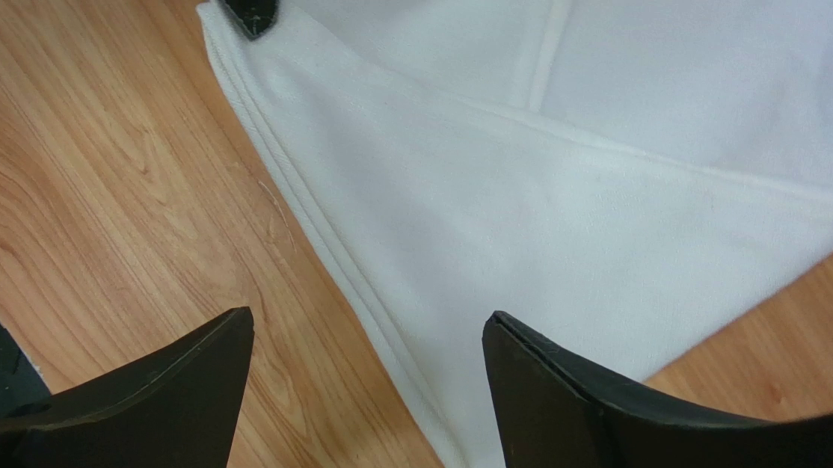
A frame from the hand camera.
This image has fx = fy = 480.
the cloth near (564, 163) forward distance from tips along the gripper's axis: 100mm
the cloth L/R of the gripper: right
